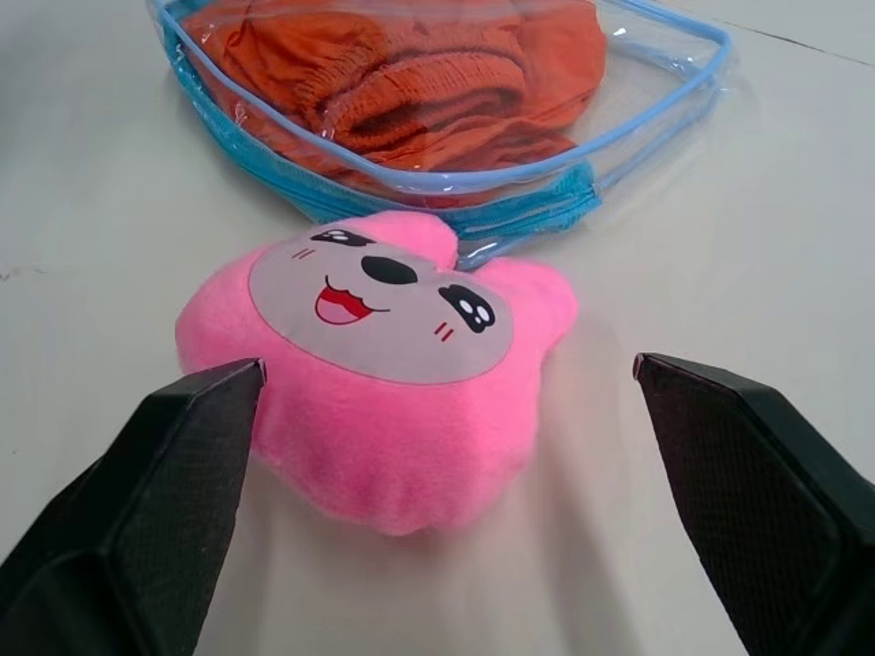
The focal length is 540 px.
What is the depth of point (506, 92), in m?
0.215
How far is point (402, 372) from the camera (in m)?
0.108
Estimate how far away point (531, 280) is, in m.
0.153
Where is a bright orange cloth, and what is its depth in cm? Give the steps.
Position in the image: (475, 85)
Edge pixels: (241, 85), (596, 85)
Size in the image = 596 - 241 = 355 px
Actual size ≈ 15.0 cm
Distance from the camera = focal length × actual size / size in the image = 540 × 15.0 / 355 = 22.8 cm
